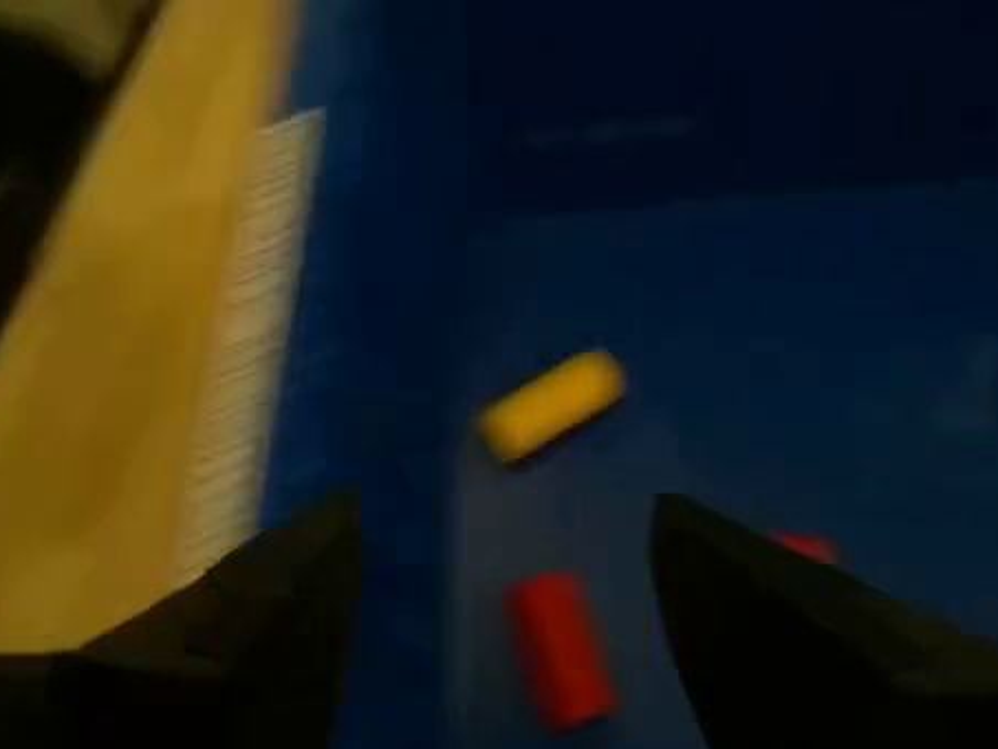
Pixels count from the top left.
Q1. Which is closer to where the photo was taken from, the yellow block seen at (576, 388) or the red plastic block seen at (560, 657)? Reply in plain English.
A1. Going with the red plastic block.

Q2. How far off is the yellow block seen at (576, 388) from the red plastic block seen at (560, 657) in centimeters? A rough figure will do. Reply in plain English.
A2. roughly 12 centimeters

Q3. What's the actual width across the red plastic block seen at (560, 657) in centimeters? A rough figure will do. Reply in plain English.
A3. Approximately 3 centimeters.

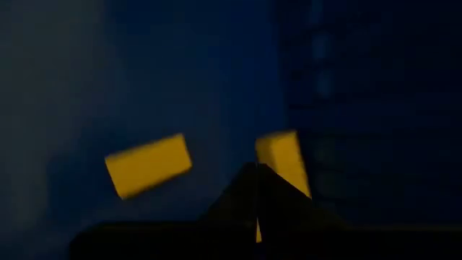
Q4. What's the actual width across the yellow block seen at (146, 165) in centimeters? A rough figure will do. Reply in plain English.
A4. Approximately 3 centimeters.

